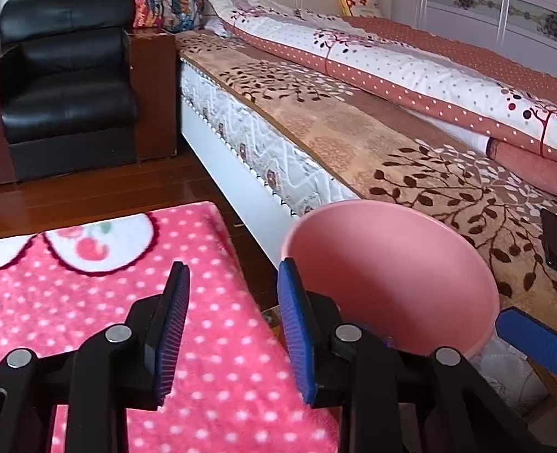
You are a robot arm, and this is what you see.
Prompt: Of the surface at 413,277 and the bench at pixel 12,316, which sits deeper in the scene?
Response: the surface at 413,277

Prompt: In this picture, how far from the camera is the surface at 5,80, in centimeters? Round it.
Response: 90 cm

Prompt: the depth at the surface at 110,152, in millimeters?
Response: 1223 mm

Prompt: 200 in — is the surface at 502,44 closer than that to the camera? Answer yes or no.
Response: yes

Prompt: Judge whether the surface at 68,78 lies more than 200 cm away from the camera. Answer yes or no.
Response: no

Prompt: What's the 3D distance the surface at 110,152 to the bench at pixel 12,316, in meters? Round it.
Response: 1.16 m

